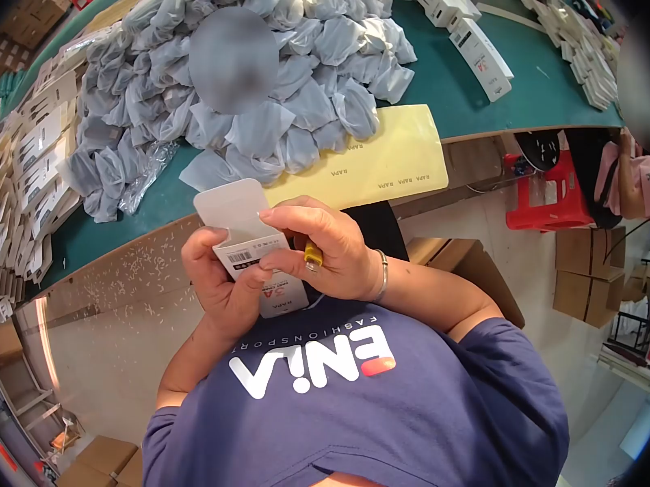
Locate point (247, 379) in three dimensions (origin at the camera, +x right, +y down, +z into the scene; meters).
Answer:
(-0.066, 0.118, 0.188)

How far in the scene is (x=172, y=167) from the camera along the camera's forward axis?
0.28m

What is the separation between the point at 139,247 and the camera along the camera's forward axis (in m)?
1.02

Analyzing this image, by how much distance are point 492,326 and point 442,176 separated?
7.87 inches

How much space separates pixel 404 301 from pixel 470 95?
325 mm

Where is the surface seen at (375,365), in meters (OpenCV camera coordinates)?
(0.042, 0.098, 0.183)

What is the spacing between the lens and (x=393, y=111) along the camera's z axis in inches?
11.34

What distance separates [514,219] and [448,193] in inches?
16.81

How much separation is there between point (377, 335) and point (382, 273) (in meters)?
0.07

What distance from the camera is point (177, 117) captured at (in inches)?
9.41

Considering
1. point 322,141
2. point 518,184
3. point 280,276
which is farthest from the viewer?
point 518,184

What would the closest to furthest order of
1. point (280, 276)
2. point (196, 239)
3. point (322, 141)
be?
1. point (196, 239)
2. point (280, 276)
3. point (322, 141)

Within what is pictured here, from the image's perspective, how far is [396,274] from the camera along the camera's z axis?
0.861 ft

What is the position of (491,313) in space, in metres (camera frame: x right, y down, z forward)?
(0.221, 0.091, 0.268)

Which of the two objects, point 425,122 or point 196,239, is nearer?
point 196,239

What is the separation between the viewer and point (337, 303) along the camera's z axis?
303 mm

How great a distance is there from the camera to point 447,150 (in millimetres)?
1044

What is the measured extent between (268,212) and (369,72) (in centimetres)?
22.3

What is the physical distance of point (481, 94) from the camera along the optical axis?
0.960 ft

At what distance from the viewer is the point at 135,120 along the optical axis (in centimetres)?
21.2

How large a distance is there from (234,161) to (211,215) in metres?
0.10

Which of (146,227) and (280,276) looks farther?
(146,227)

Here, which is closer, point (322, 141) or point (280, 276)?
point (280, 276)
